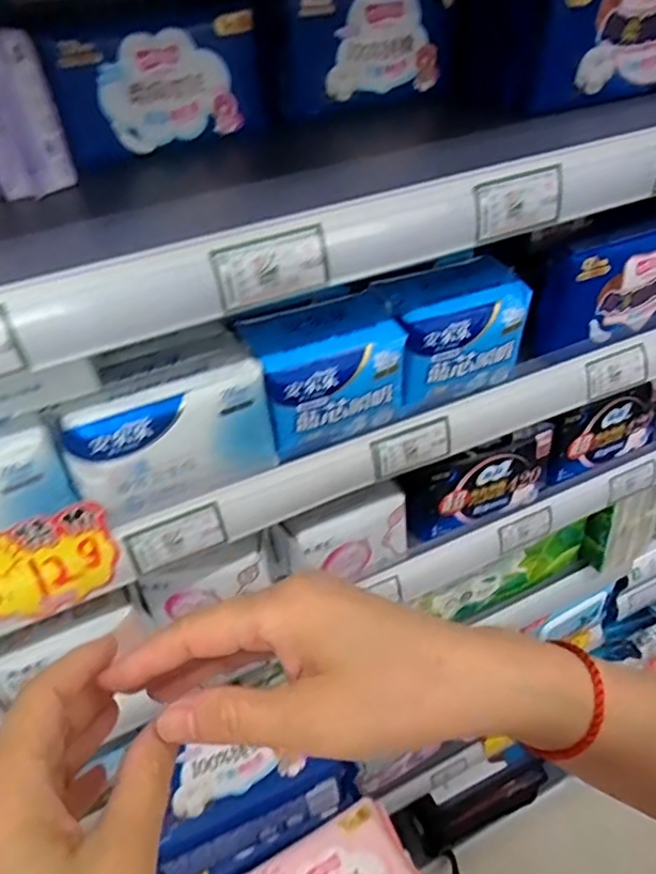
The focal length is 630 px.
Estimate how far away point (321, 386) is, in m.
0.420
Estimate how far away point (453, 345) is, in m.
0.449
